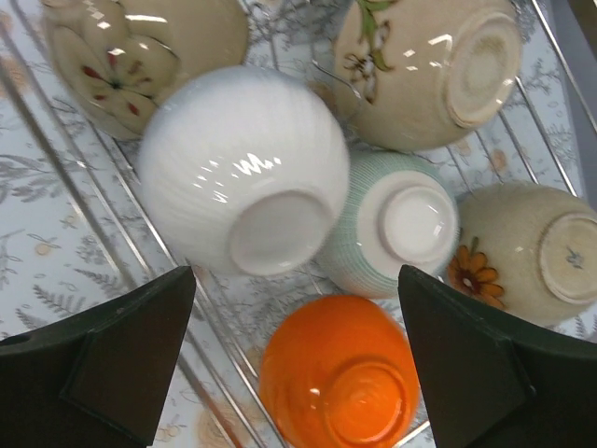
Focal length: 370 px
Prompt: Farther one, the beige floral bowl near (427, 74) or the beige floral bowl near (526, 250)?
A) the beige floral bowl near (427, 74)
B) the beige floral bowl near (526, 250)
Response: B

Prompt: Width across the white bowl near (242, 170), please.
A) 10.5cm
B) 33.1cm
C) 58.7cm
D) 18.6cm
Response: A

